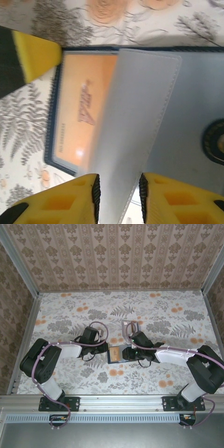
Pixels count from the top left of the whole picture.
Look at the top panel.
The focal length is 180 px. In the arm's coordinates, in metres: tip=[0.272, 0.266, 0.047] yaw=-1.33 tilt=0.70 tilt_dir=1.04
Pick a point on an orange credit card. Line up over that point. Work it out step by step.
Orange credit card: pixel (83, 103)
Spot straight below the gripper: (143, 166)
Offset right in the picture ≈ -0.052 m
Offset up in the picture ≈ 0.045 m
Picture right, in the arm's axes = (cos(yaw), sin(yaw)) = (cos(-1.33), sin(-1.33)) = (0.238, -0.971)
Picture up, in the arm's axes = (-sin(yaw), cos(yaw)) = (0.971, 0.238)
Move = offset right · picture right + offset up · picture up = -0.052 · (0.238, -0.971) + 0.045 · (0.971, 0.238) = (0.031, 0.061) m
Goal = tip + move = (0.272, 0.266) + (0.031, 0.061) = (0.303, 0.327) m
Distance to move = √(0.031² + 0.061²) = 0.068 m
Lined up to begin with (within 0.02 m)? 0.068 ≥ 0.02, so no
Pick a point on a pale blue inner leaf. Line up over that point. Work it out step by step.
Pale blue inner leaf: pixel (140, 112)
Spot straight below the gripper: (143, 166)
Offset right in the picture ≈ 0.000 m
Offset up in the picture ≈ 0.036 m
Picture right, in the arm's axes = (cos(yaw), sin(yaw)) = (cos(-1.33), sin(-1.33)) = (0.238, -0.971)
Picture up, in the arm's axes = (-sin(yaw), cos(yaw)) = (0.971, 0.238)
Move = offset right · picture right + offset up · picture up = 0.000 · (0.238, -0.971) + 0.036 · (0.971, 0.238) = (0.035, 0.009) m
Goal = tip + move = (0.272, 0.266) + (0.035, 0.009) = (0.307, 0.275) m
Distance to move = √(0.035² + 0.009²) = 0.036 m
Lined up to begin with (within 0.02 m)? 0.036 ≥ 0.02, so no
